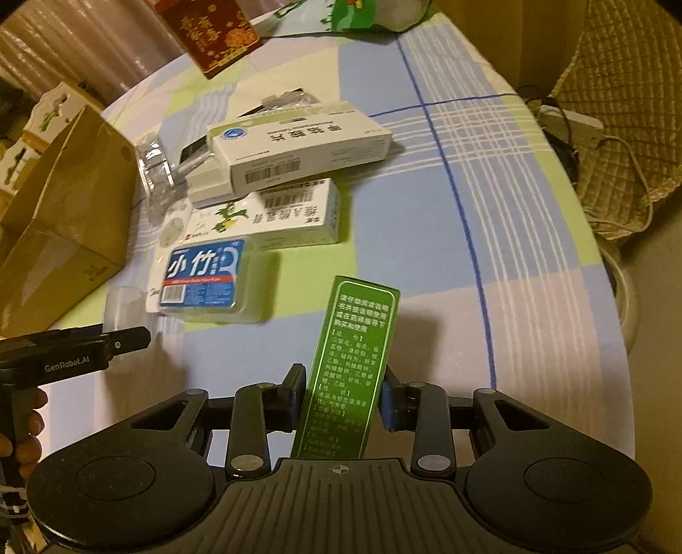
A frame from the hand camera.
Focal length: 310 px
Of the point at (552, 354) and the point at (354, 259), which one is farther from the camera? That would be the point at (354, 259).
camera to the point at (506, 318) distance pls 16.9 cm.
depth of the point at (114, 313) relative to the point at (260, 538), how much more by 19.2 cm
